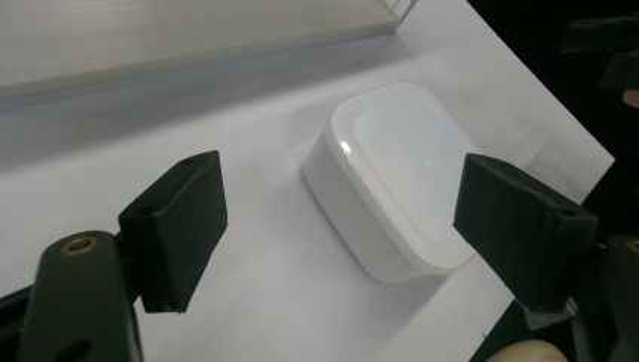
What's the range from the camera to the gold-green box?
This photo doesn't show any gold-green box.
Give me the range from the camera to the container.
7.8 in.
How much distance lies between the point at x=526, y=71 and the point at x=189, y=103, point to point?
20.4 in.
